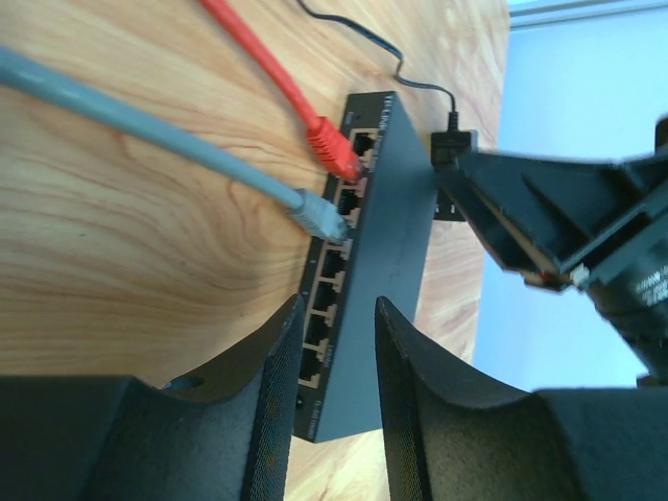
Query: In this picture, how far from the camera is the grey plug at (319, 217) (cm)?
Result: 16 centimetres
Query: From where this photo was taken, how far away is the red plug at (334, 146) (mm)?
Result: 165 millimetres
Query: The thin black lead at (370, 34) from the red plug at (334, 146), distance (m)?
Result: 0.07 metres
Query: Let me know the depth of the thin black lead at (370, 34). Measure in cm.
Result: 20 centimetres
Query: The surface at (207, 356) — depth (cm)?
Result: 14 centimetres
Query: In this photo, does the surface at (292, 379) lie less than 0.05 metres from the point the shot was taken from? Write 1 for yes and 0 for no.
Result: 0
